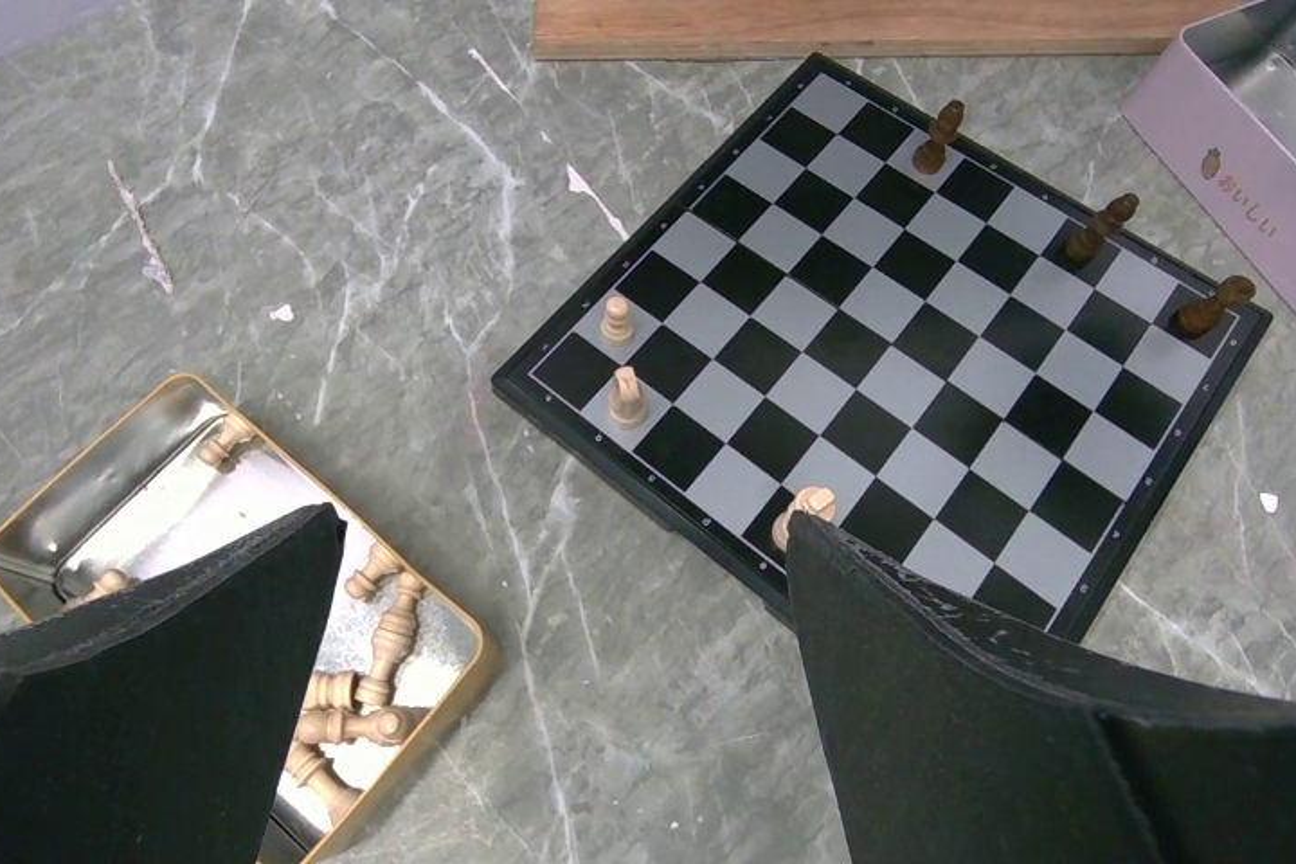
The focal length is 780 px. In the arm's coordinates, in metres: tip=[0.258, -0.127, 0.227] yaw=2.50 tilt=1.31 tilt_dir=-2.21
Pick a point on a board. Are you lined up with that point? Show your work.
Board: pixel (882, 355)
Where the gripper would land, going straight down: (582, 675)
Offset right in the picture ≈ 0.148 m
Offset up in the picture ≈ 0.149 m
Picture right, in the arm's axes = (cos(yaw), sin(yaw)) = (cos(2.50), sin(2.50)) = (-0.801, 0.598)
Picture up, in the arm's axes = (-sin(yaw), cos(yaw)) = (-0.598, -0.801)
Move = offset right · picture right + offset up · picture up = 0.148 · (-0.801, 0.598) + 0.149 · (-0.598, -0.801) = (-0.208, -0.031) m
New position = tip + move = (0.258, -0.127) + (-0.208, -0.031) = (0.050, -0.158) m
Length of the move = √((-0.208)² + (-0.031)²) = 0.210 m
Lined up (within 0.02 m)? 0.210 ≥ 0.02, so no
